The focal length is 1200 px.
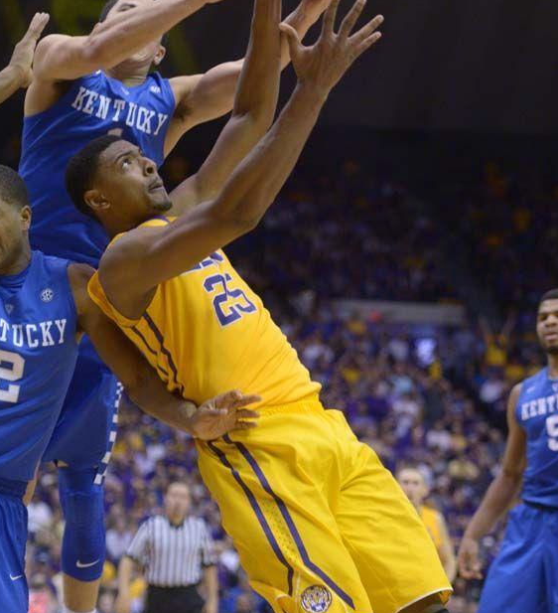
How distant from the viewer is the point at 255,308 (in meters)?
3.99

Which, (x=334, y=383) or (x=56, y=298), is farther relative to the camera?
(x=334, y=383)

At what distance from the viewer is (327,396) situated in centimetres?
1664

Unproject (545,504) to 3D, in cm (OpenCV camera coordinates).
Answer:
(144, 107, 649)

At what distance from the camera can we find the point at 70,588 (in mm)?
4991

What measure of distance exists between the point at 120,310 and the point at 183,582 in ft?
19.2

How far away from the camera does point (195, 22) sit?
65.3 ft

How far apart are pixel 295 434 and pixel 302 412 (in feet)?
0.45

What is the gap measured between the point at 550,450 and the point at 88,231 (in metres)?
3.10

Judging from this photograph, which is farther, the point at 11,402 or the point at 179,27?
the point at 179,27

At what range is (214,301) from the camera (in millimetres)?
3876

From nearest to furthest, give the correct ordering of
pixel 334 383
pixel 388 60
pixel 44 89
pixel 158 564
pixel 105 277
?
pixel 105 277 → pixel 44 89 → pixel 158 564 → pixel 334 383 → pixel 388 60

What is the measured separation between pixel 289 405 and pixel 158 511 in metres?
8.79

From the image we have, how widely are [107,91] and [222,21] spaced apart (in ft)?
51.3

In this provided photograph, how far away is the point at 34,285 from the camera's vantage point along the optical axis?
3978mm

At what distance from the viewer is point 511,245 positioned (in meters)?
22.4

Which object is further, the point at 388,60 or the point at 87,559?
the point at 388,60

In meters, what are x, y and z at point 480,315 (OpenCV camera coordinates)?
(3.46, 0.15, 20.67)

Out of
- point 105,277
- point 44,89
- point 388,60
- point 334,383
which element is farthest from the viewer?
point 388,60

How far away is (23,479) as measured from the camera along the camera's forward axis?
12.8 feet

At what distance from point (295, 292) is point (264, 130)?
15855 millimetres

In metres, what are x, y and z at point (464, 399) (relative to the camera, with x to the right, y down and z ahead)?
(2.80, 1.41, 18.20)

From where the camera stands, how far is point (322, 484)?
147 inches
